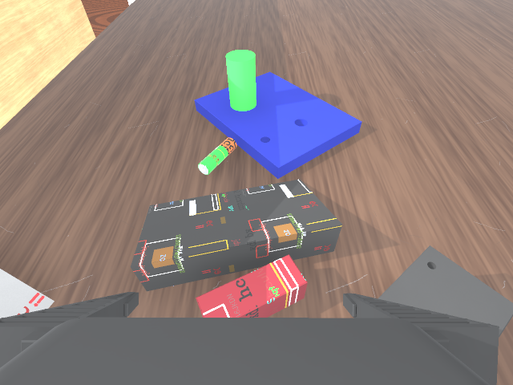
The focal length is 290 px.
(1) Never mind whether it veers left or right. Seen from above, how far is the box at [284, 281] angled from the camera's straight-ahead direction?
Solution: approx. 65 deg
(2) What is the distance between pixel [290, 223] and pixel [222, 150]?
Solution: approx. 13 centimetres
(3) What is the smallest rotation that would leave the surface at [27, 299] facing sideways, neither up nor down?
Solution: approx. 41 deg
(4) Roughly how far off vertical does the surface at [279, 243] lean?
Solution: approx. 0 deg
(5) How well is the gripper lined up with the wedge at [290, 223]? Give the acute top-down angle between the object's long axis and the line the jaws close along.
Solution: approx. 12 deg
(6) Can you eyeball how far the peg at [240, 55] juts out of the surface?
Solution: approx. 6 centimetres
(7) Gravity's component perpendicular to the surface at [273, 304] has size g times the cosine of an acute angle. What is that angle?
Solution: approx. 89 deg
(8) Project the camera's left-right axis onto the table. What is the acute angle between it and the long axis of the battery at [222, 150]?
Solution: approx. 58 deg
